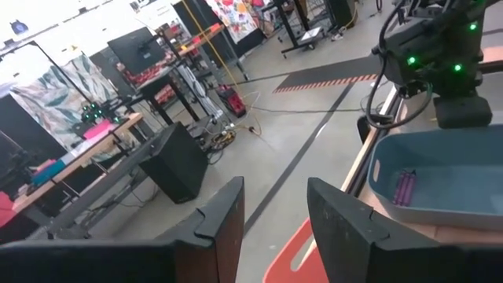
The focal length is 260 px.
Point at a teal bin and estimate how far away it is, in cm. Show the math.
Pixel: (453, 157)
Edge pixels: (435, 130), (435, 224)
Size in the image = 224 - 130 = 94 px
True size ≈ 15.1 cm
Distance from the camera = focal length · true size / size in the image = 260 · 15.1 / 94 = 41.8 cm
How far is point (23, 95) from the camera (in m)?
3.04
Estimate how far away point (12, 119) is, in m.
2.64
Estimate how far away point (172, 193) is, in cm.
236.0
